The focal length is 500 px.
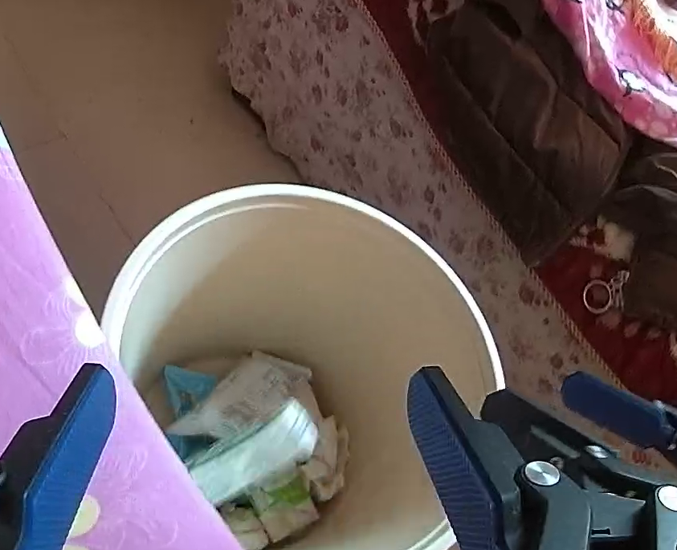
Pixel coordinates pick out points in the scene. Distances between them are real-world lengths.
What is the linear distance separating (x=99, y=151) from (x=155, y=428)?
729 mm

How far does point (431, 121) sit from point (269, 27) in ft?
1.245

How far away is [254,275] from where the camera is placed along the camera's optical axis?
1.301 ft

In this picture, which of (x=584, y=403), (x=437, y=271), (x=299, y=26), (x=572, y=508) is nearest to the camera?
(x=572, y=508)

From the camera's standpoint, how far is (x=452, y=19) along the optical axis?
47.5 centimetres

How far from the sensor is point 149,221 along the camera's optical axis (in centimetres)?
71.2

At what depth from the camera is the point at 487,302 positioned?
62.9 centimetres

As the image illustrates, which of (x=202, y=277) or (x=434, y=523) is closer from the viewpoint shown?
(x=434, y=523)

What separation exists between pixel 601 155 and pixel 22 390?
1.766ft

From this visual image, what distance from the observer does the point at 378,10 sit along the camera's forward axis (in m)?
0.555

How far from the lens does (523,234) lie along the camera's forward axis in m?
0.509

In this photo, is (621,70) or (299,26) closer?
(621,70)

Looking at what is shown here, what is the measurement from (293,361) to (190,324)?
128 mm

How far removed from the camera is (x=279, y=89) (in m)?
0.806

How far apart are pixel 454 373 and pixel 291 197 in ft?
0.583

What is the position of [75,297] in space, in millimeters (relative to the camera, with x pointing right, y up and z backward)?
(-94, -9, -160)

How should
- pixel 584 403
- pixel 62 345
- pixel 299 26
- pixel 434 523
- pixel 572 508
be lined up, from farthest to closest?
pixel 299 26, pixel 434 523, pixel 584 403, pixel 62 345, pixel 572 508

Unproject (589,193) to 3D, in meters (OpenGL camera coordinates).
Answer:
(0.268, 0.081, -0.470)

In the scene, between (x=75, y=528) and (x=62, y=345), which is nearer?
(x=75, y=528)

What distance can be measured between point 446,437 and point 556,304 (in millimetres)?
486

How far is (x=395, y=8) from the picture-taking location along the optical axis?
54.5 centimetres

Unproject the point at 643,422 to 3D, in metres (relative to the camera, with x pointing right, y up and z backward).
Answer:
(0.136, -0.064, -0.180)

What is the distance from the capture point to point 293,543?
391 mm
